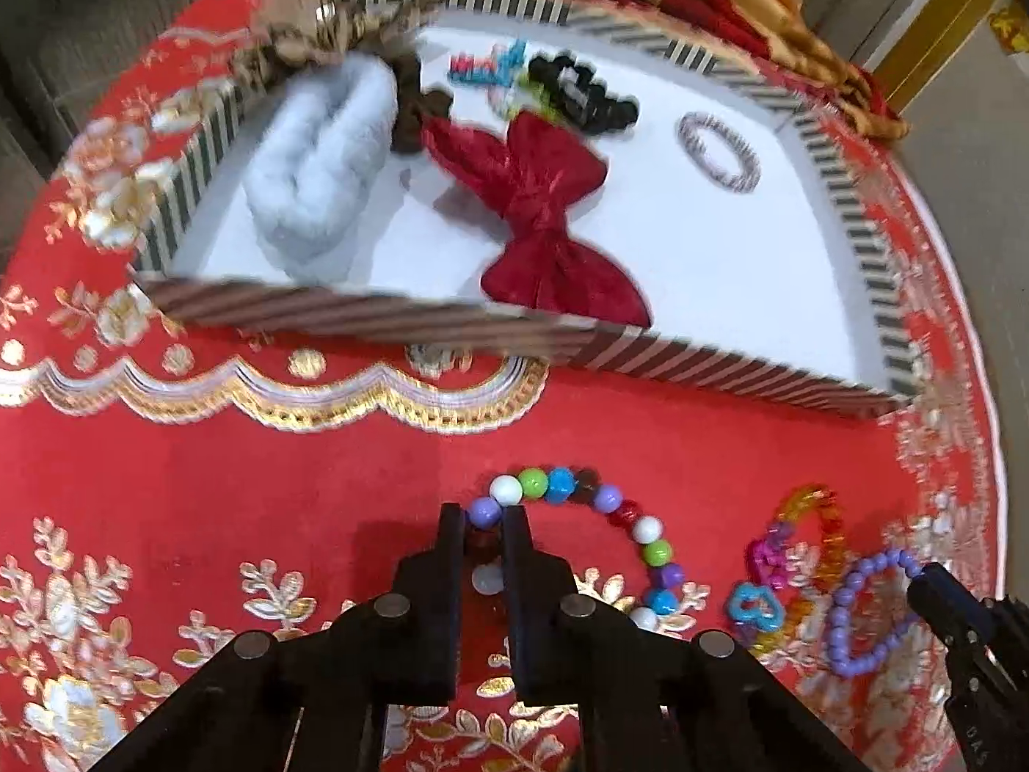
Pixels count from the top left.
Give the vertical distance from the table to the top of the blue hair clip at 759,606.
1.6 cm
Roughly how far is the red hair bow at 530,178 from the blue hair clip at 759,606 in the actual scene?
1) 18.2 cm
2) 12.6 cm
1)
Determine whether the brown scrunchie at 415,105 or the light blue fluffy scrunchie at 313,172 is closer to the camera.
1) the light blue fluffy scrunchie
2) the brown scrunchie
1)
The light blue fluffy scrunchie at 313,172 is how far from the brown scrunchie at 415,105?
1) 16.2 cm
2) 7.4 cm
2)
